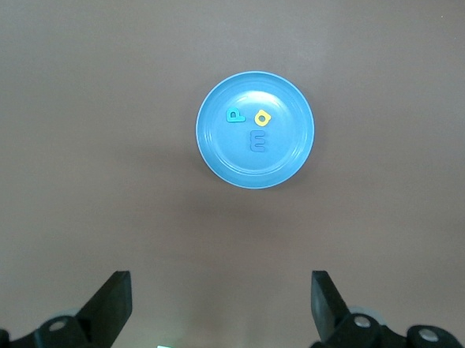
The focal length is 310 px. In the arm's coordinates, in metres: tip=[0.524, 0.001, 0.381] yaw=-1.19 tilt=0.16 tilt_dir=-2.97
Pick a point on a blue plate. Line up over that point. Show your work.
Blue plate: at (256, 125)
Spot straight below the gripper: (242, 144)
Offset right in the picture ≈ 0.024 m
Offset up in the picture ≈ 0.035 m
Picture right, in the arm's axes = (cos(yaw), sin(yaw)) = (cos(-1.19), sin(-1.19)) = (0.372, -0.928)
Picture up, in the arm's axes = (-sin(yaw), cos(yaw)) = (0.928, 0.372)
Move = offset right * picture right + offset up * picture up = 0.024 * (0.372, -0.928) + 0.035 * (0.928, 0.372) = (0.041, -0.009) m
New position = tip + move = (0.524, 0.001) + (0.041, -0.009) = (0.565, -0.008) m
Length of the move = sqrt(0.041^2 + (-0.009)^2) = 0.042 m
Lined up already (within 0.02 m)? 0.042 >= 0.02, so no
